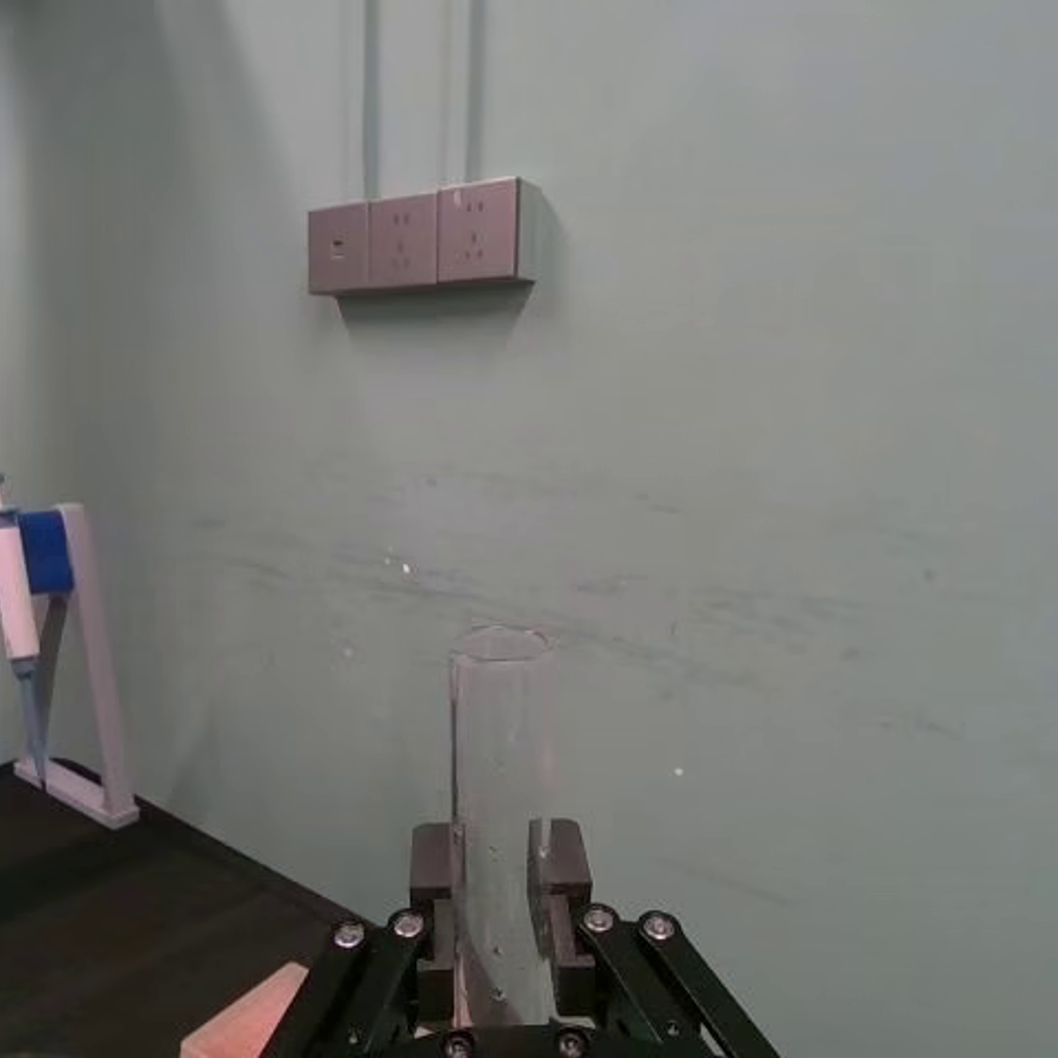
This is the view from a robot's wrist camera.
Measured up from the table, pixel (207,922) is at 0.0 cm.
